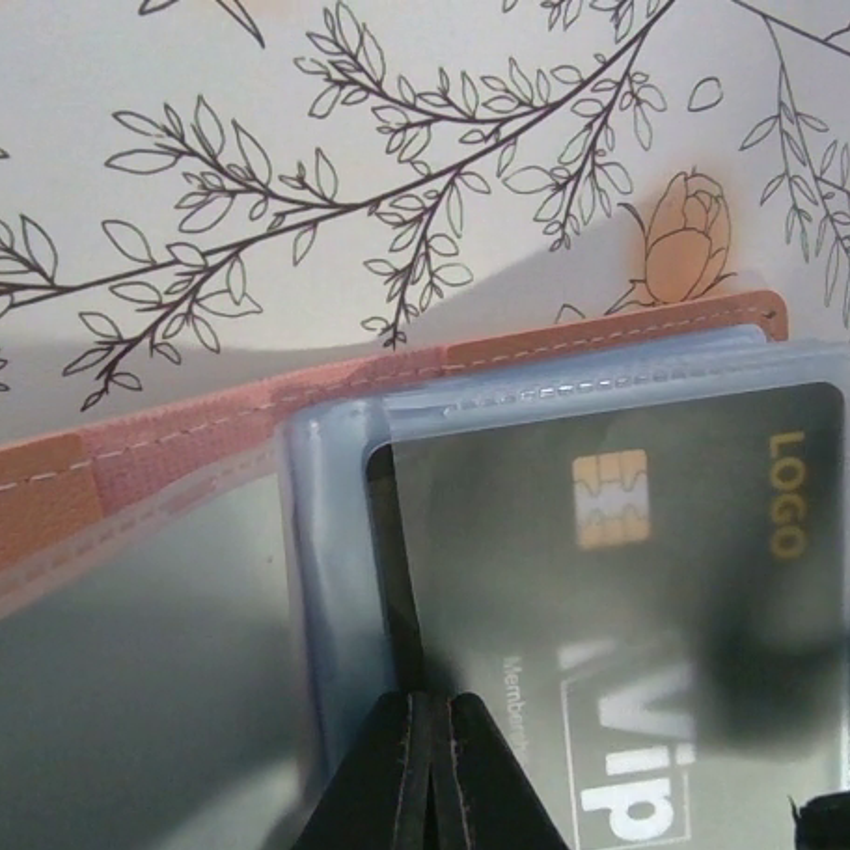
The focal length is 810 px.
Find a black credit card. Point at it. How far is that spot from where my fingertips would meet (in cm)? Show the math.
Where the fingertips would meet: pixel (433, 737), depth: about 9.5 cm
Black credit card: pixel (614, 545), depth: about 9.4 cm
Forward = object depth - fingertip depth = 9.4 - 9.5 = -0.1 cm
Right of the fingertips: about 2.1 cm
Down from the fingertips: about -2.3 cm
Distance = sqrt(forward^2 + right^2 + down^2) = sqrt((-0.1)^2 + 2.1^2 + (-2.3)^2) = 3.1 cm
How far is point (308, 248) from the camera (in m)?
0.085
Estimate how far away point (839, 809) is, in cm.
8.1
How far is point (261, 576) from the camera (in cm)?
8.6
